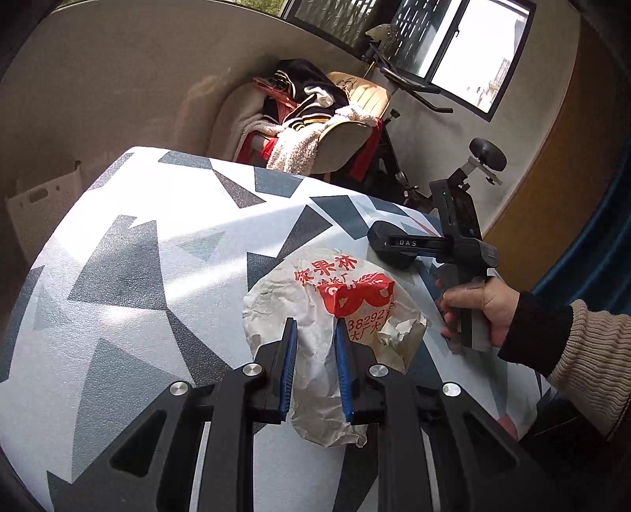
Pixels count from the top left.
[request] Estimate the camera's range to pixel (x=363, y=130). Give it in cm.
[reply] 84.4 centimeters
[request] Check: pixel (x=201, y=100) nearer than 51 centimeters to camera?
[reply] no
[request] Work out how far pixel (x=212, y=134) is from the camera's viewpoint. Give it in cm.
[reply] 91.7 centimeters
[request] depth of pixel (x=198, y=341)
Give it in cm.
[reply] 17.8 centimeters
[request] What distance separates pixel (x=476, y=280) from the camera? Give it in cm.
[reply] 23.8 centimeters
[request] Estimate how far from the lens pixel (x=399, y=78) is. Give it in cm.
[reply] 77.7 centimeters
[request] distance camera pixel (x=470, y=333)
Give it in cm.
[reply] 23.6 centimeters
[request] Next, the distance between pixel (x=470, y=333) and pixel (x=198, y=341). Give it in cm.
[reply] 28.7 centimeters
